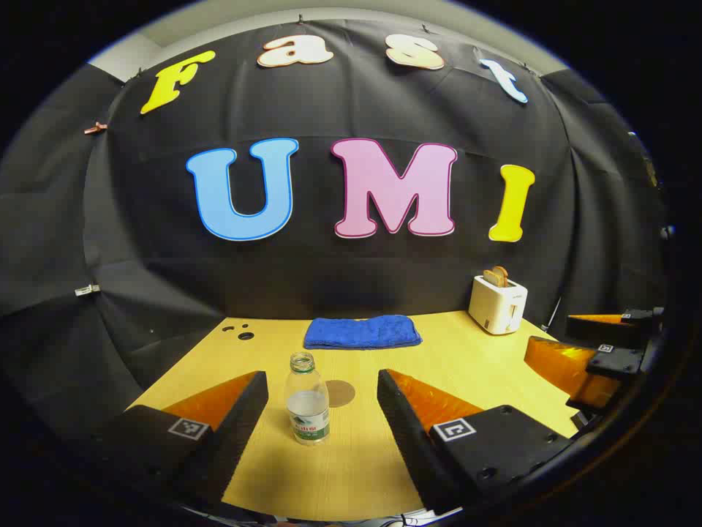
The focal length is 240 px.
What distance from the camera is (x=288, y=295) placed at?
2.314 feet

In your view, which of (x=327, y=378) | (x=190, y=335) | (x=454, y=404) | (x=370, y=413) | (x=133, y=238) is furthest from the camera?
(x=190, y=335)

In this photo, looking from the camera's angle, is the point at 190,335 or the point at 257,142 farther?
the point at 190,335

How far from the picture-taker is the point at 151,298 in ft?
1.947

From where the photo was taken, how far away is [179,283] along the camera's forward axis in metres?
0.642

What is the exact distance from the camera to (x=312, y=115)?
1.677 feet

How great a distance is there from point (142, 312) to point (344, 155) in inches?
34.96

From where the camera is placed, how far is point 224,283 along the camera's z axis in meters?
0.667

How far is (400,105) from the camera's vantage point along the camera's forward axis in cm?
51.8

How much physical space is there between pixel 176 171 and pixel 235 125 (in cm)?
24.0

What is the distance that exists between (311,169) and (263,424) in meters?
0.681

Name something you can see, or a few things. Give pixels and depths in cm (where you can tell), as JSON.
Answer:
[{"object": "round brown coaster", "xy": [340, 393], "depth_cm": 43.2}, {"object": "folded blue towel", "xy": [363, 331], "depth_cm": 65.7}, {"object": "pale wooden counter", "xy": [478, 351], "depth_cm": 54.7}, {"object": "white toaster", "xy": [497, 304], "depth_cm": 60.5}, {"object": "water bottle", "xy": [306, 399]}]

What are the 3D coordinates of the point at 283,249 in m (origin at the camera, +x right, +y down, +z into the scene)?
(-0.191, -0.047, 0.643)

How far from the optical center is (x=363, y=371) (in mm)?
508

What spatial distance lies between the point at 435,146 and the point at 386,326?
617 mm

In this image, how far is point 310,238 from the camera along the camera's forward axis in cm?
63.8

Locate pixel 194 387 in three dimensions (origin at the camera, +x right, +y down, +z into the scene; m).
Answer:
(-0.359, 0.337, 0.387)

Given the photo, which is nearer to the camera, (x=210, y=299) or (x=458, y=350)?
(x=458, y=350)
